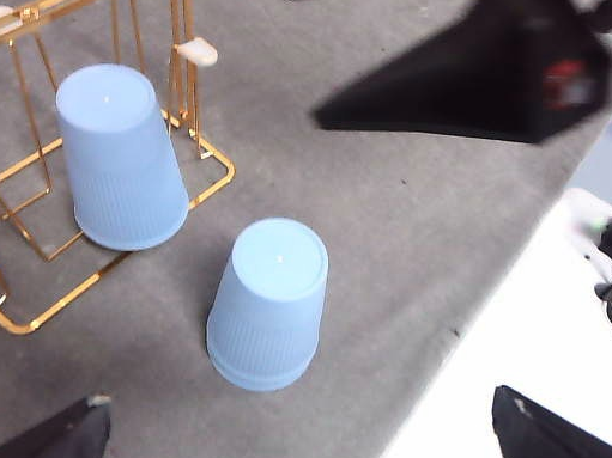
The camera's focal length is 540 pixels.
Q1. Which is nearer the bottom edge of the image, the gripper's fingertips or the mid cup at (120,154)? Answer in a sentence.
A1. The gripper's fingertips are closer to the bottom edge than the mid cup at (120,154).

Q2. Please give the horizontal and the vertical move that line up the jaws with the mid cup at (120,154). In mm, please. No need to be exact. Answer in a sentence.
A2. The gripper is lined up with the mid cup at (120,154) once it moves 111 mm left and 24 mm up.

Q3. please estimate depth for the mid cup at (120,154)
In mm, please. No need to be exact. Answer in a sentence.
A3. The camera is separated from the mid cup at (120,154) by 329 mm.

